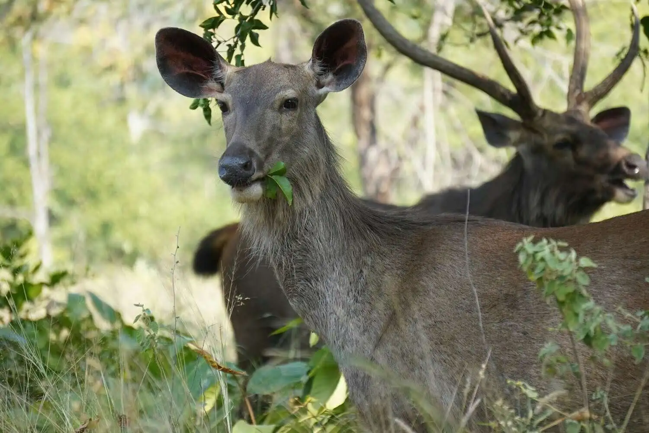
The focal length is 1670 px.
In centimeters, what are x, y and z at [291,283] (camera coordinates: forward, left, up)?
(927, 18, -37)

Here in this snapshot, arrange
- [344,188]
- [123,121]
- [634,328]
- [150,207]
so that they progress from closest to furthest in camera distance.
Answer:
[634,328], [344,188], [150,207], [123,121]

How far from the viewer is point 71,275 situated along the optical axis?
546 inches

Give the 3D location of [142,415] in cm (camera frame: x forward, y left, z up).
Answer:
(927, 101, -110)

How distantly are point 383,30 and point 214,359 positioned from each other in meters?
4.90

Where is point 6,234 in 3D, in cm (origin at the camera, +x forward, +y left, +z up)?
(3656, 698, -39)

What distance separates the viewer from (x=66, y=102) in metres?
53.2

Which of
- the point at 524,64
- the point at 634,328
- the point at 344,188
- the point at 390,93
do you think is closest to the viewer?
the point at 634,328

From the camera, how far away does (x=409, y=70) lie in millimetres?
31687

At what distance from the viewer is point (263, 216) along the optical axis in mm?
9484

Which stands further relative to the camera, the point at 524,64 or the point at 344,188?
the point at 524,64

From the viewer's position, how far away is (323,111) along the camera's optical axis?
186 feet

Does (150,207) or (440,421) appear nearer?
(440,421)

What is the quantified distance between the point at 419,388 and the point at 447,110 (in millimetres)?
23289

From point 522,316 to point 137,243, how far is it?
37768 mm

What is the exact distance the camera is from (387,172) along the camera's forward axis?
2880 centimetres

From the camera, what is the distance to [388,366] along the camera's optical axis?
27.1ft

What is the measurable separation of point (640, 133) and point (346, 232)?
22.0 m

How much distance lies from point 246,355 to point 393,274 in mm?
5940

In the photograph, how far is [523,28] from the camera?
15.9 meters

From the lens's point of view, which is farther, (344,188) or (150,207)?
(150,207)

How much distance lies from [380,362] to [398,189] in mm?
35858

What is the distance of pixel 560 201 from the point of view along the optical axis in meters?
13.9
